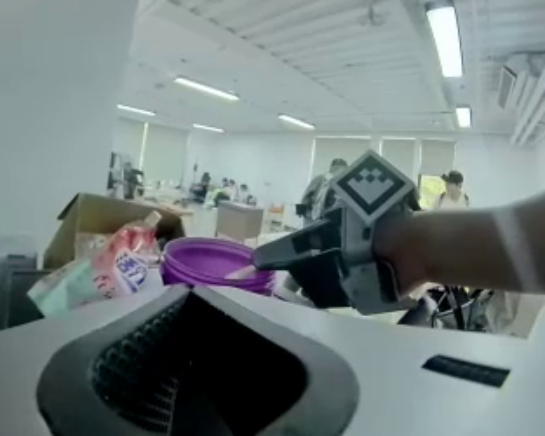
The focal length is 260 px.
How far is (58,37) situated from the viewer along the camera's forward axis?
82.3 cm

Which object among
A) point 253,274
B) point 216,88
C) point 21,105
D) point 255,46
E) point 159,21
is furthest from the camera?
point 216,88

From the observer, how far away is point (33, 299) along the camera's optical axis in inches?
11.12

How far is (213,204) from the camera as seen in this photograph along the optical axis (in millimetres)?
5070

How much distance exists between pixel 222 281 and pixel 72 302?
0.224m

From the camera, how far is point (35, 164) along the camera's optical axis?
958mm

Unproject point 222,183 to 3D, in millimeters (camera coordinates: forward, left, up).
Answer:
(5028, 956, 643)

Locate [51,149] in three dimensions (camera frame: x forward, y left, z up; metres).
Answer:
(1.003, 1.122, 0.314)

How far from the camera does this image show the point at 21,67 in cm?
73.1

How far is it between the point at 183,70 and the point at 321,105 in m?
2.451

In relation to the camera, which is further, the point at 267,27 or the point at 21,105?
the point at 267,27

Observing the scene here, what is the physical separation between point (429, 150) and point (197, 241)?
17.661 ft

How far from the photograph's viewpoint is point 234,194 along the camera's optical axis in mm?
5091

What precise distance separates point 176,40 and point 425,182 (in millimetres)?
4788

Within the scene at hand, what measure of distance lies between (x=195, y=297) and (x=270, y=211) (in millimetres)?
5113

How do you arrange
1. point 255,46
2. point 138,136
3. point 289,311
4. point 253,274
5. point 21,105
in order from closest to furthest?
point 289,311
point 253,274
point 21,105
point 255,46
point 138,136

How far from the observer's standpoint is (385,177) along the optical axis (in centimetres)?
27.9

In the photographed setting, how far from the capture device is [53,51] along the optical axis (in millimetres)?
831

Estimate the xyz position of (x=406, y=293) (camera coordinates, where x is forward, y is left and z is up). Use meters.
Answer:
(0.278, -0.138, -0.079)

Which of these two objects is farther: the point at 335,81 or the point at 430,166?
the point at 430,166

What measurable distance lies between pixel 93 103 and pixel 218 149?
3794 mm

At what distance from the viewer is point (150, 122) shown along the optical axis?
4255 millimetres

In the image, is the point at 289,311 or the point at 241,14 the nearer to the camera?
the point at 289,311
